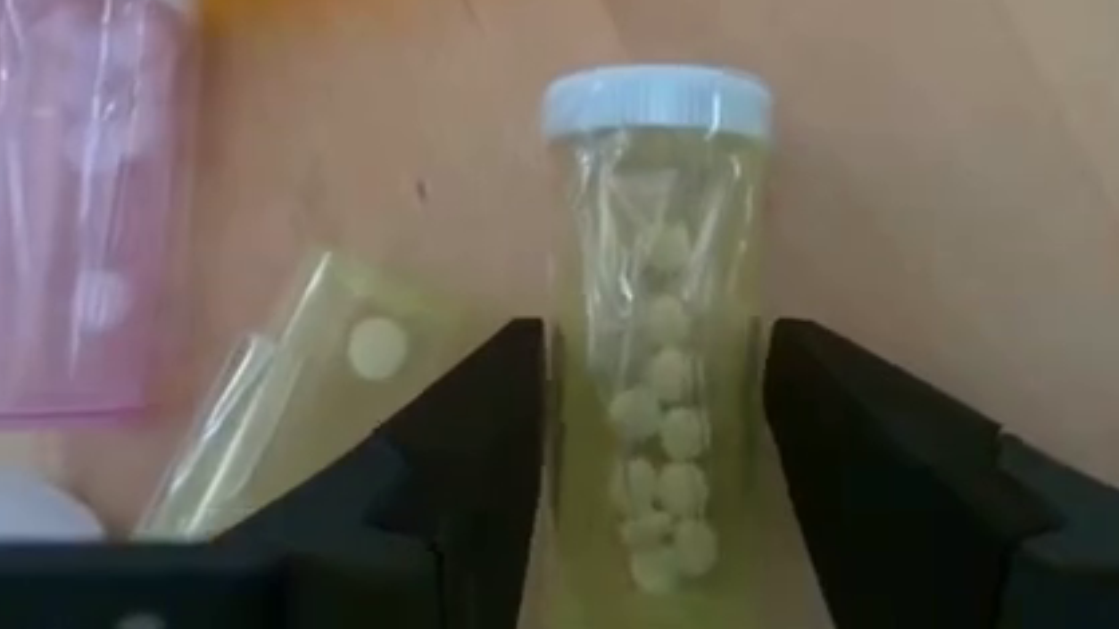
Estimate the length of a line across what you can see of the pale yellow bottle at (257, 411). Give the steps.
True span ≈ 4.7 cm
Edge pixels: (153, 497), (414, 283)
Apparent span = √((414 − 153)² + (497 − 283)²) = 338 px
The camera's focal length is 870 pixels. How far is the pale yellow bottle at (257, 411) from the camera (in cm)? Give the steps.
Depth = focal length × true span / apparent span = 870 × 4.7 / 338 = 12.1 cm
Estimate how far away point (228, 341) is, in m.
0.12
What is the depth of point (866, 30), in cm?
11.6
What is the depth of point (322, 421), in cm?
11.7
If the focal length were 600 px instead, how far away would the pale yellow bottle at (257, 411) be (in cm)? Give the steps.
Depth = focal length × true span / apparent span = 600 × 4.7 / 338 = 8.3 cm
